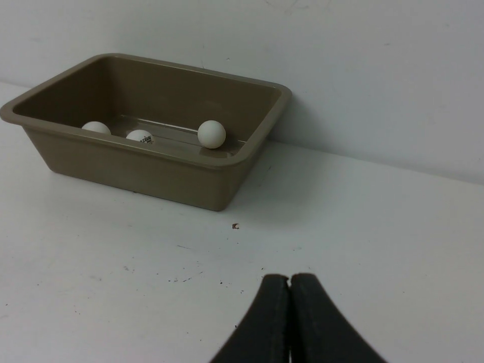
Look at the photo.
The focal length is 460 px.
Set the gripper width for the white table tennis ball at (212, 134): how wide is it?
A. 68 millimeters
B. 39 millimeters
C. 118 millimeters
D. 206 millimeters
B
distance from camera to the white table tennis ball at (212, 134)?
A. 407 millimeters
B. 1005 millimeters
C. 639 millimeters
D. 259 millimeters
C
